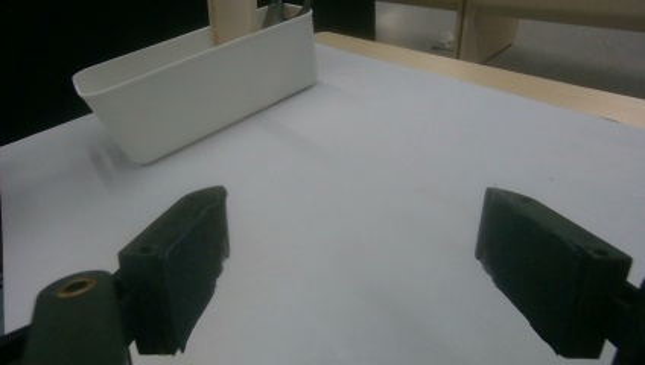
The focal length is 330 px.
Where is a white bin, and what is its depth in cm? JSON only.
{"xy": [178, 88], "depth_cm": 35.0}
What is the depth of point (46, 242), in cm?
30.4
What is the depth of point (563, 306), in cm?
6.9
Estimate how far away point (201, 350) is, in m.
0.21
